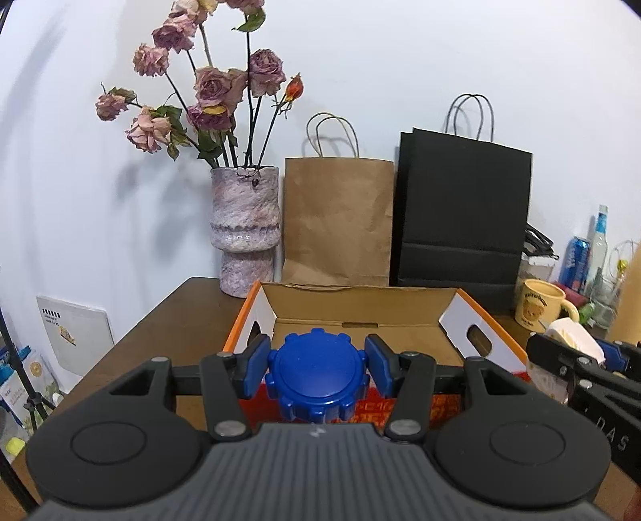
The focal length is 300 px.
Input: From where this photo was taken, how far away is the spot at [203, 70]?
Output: 333 mm
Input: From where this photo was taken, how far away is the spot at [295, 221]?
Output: 570 mm
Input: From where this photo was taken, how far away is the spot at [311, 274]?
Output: 579 mm
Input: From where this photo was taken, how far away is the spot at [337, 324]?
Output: 478 mm
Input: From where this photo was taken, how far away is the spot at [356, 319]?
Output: 478 mm
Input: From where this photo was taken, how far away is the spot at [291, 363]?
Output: 133 mm
